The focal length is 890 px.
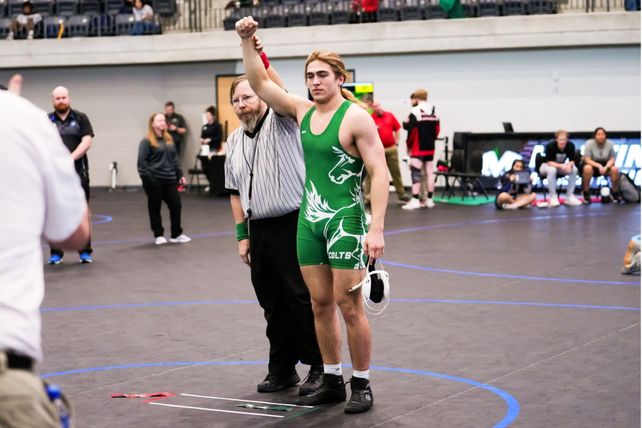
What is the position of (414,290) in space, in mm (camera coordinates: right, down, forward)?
(856, 697, 8201)

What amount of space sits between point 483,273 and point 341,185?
470 cm

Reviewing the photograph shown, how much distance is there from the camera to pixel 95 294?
8280 mm

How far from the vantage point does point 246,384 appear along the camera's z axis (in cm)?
526

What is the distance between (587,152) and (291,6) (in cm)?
812

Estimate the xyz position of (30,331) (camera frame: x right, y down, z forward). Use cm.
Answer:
(-63, 25, 192)

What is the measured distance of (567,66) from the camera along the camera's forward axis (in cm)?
1954

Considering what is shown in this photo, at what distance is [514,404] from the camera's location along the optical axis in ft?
15.4

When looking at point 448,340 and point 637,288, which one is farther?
point 637,288

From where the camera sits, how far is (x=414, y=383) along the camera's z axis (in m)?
5.16

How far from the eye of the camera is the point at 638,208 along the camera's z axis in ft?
50.3

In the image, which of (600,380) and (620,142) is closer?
(600,380)

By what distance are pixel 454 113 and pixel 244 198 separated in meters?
15.6

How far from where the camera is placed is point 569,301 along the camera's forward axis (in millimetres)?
7578

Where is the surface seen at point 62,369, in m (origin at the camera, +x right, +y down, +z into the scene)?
(-1.61, 0.97, 5.55)

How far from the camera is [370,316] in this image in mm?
7030

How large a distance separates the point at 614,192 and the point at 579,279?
8564 millimetres

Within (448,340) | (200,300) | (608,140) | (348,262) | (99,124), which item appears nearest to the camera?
(348,262)

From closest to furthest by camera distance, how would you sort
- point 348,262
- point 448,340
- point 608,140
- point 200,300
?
point 348,262
point 448,340
point 200,300
point 608,140

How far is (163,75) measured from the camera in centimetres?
2252

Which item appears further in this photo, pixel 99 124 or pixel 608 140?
pixel 99 124

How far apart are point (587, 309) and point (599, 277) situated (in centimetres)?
161

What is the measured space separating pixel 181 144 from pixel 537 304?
52.3 ft
